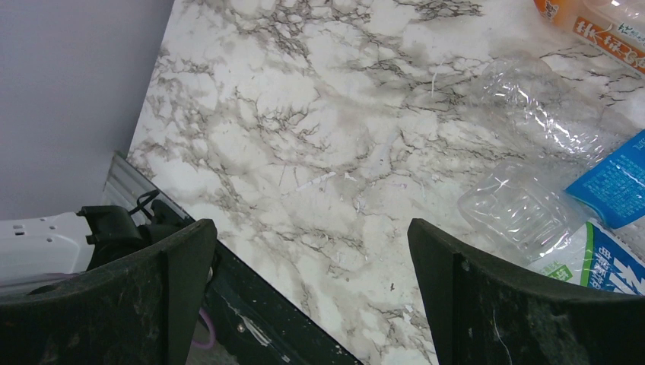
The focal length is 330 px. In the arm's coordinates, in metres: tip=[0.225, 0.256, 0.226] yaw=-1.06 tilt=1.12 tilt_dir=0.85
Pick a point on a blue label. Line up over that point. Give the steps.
Blue label: pixel (610, 188)
Where the gripper would land: (437, 226)
Gap right in the picture: about 0.126 m
Gap up in the picture: about 0.022 m
Picture right, in the arm's axes = (cos(yaw), sin(yaw)) = (cos(-1.06), sin(-1.06)) = (0.489, -0.872)
Picture up, in the arm's axes = (-sin(yaw), cos(yaw)) = (0.872, 0.489)
Move = gap right * picture right + gap up * picture up = 0.126 * (0.489, -0.872) + 0.022 * (0.872, 0.489) = (0.081, -0.099) m
Goal = tip + move = (0.225, 0.256) + (0.081, -0.099) = (0.306, 0.157) m
Length of the move = sqrt(0.081^2 + (-0.099)^2) = 0.128 m
Lined up to begin with (within 0.02 m)? 0.128 >= 0.02, so no
